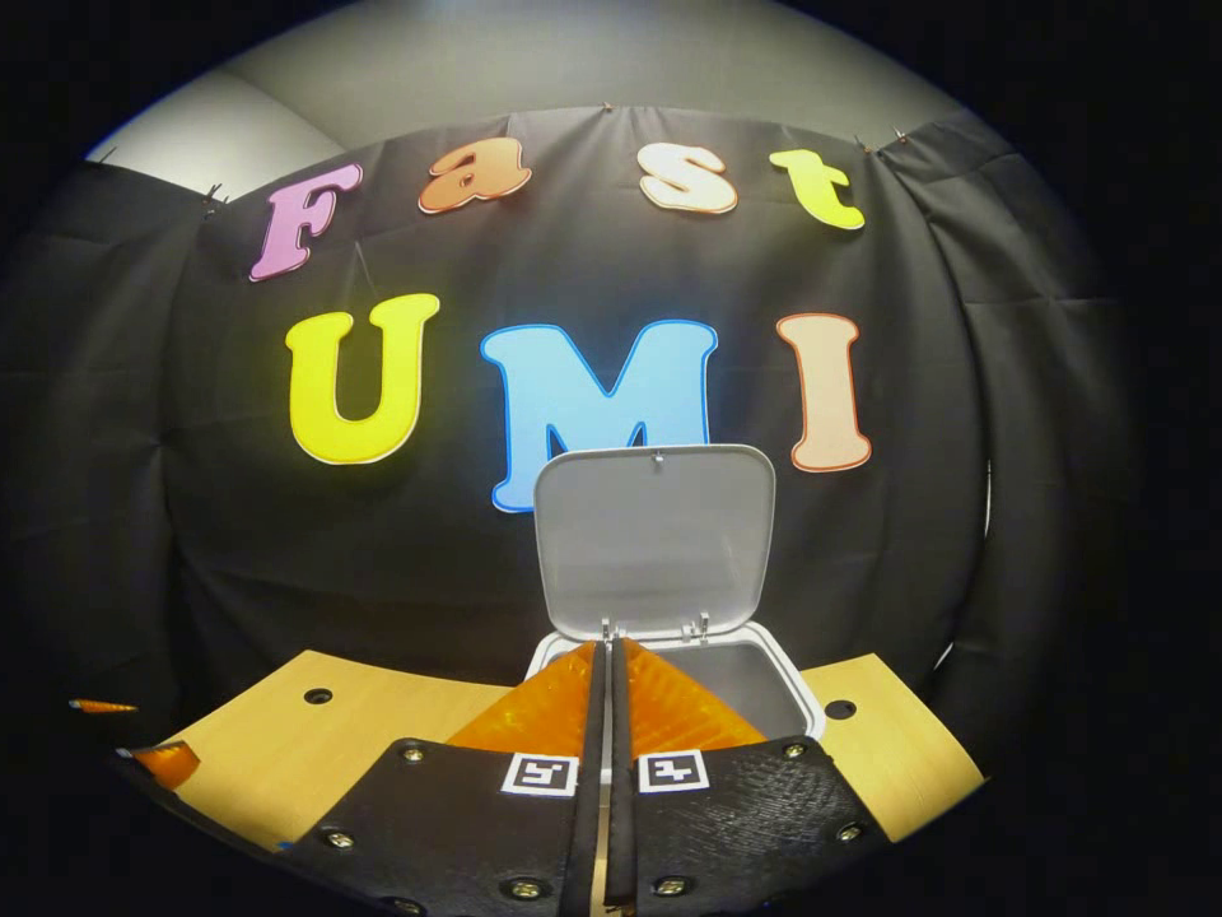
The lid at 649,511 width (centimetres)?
18.3 centimetres
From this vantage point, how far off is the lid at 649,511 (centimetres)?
29.6 centimetres
